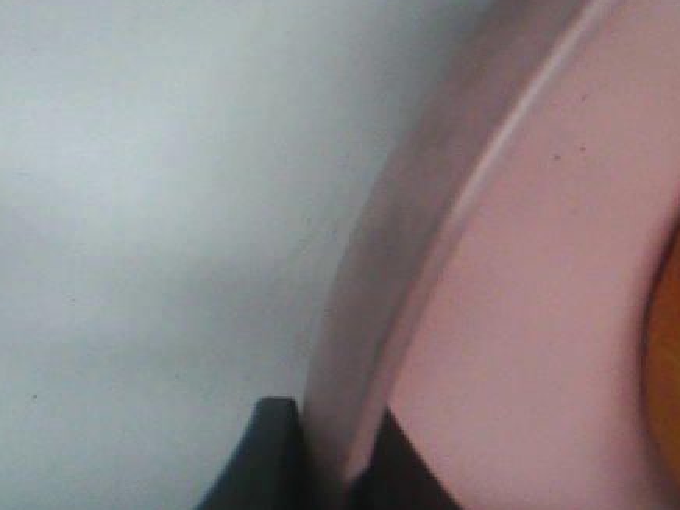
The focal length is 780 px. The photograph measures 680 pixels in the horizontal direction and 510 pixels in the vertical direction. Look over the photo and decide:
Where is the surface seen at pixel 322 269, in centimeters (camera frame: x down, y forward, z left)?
(0.4, 22.6, 0.5)

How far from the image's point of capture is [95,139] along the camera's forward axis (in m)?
0.18

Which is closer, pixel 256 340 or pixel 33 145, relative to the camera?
pixel 33 145

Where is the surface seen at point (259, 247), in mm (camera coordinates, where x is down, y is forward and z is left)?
(-2, 214, 22)

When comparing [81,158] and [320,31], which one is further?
[320,31]

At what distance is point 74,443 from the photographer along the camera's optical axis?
0.20m

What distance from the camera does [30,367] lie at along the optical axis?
18.9 cm

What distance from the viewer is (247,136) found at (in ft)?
0.67

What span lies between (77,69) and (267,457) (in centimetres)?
11.9

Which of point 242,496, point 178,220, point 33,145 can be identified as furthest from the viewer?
point 178,220

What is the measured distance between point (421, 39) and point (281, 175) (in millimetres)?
57

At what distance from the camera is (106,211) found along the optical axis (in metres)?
0.19

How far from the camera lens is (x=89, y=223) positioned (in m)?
0.19

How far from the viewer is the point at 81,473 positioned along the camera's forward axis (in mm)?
204

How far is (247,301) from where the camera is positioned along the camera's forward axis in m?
0.22

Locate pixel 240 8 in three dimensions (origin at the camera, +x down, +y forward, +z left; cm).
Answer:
(-6.2, 19.4, 2.5)

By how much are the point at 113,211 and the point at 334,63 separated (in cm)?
7.1

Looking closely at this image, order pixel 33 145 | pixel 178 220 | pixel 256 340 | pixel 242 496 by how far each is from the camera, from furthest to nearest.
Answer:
pixel 256 340
pixel 178 220
pixel 33 145
pixel 242 496

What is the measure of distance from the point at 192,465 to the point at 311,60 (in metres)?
0.12

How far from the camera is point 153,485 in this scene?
21.6cm

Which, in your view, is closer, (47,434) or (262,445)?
(262,445)

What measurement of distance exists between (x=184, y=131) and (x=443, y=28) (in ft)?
0.27

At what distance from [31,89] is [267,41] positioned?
0.06 metres
